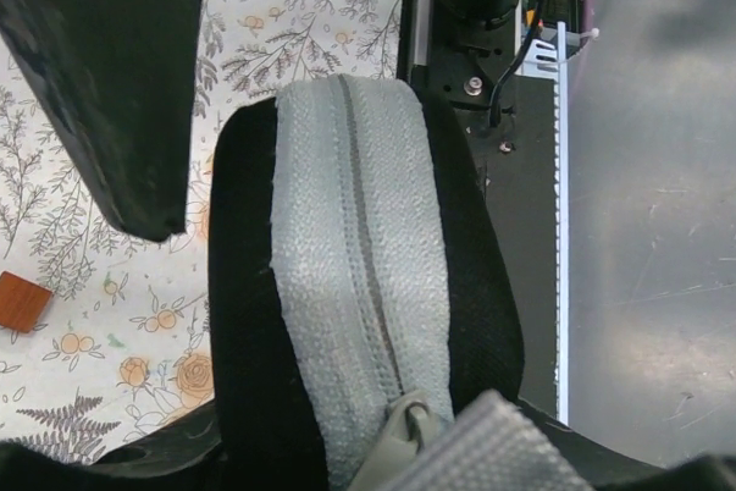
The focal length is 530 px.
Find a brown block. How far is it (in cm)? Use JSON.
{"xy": [15, 303], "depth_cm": 30.8}
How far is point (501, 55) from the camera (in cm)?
41.5
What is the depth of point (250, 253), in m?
0.070
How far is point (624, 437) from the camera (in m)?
0.383
